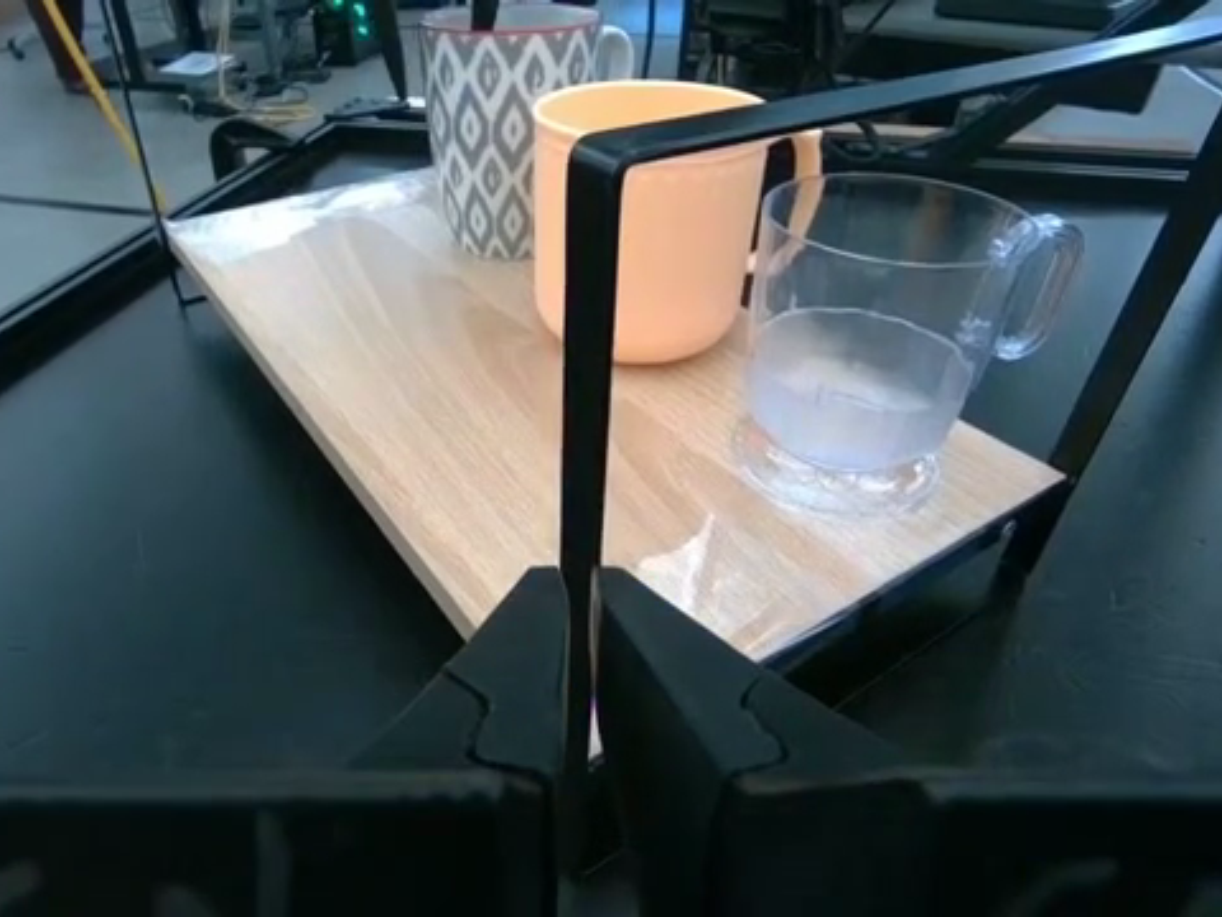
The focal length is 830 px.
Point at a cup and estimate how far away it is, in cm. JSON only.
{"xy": [907, 291], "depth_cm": 21.1}
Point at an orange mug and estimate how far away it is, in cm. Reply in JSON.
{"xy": [691, 194], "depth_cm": 27.9}
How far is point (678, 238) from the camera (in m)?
0.289
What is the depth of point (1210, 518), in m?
0.323
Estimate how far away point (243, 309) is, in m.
0.379
